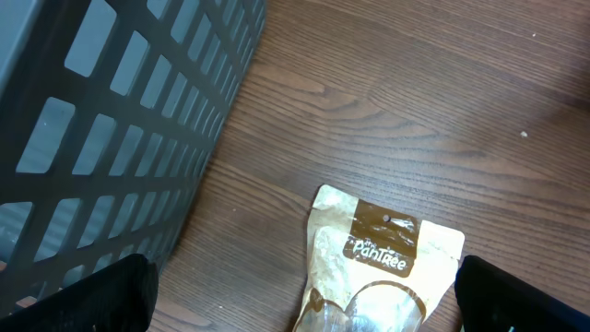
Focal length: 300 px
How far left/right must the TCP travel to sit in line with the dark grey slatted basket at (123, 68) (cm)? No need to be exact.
Left by 7 centimetres.
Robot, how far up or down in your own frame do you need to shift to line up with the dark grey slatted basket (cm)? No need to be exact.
Up by 5 centimetres.
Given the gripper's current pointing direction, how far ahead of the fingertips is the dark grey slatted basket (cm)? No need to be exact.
6 centimetres.
